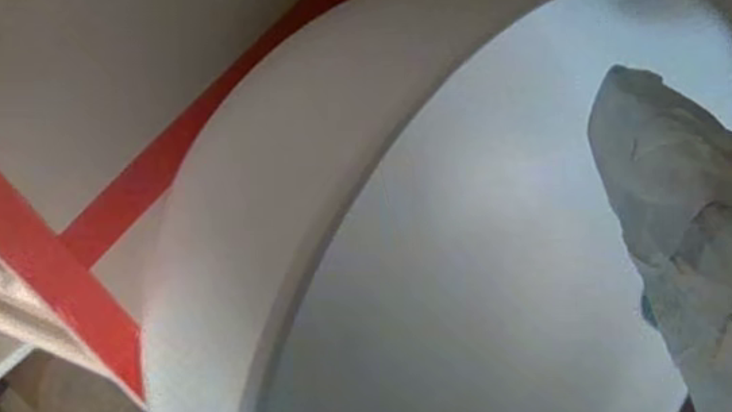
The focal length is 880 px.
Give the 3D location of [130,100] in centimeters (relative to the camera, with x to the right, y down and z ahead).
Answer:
(-4.1, -1.8, 14.8)

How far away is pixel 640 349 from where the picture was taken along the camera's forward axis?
7.31 inches

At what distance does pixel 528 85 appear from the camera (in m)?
0.17

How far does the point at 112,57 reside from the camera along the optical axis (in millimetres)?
143

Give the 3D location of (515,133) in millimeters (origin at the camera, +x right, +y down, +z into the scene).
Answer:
(27, -14, 172)

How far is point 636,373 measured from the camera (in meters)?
0.18

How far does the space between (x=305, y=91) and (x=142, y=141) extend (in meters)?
0.05

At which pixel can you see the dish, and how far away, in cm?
[450,296], 18.4 cm

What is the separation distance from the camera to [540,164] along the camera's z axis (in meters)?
0.18

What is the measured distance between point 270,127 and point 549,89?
71 millimetres

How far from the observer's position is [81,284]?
0.15 metres

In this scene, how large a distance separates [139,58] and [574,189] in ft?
0.30

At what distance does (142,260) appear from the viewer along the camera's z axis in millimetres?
160

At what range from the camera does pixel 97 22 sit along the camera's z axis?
0.456ft
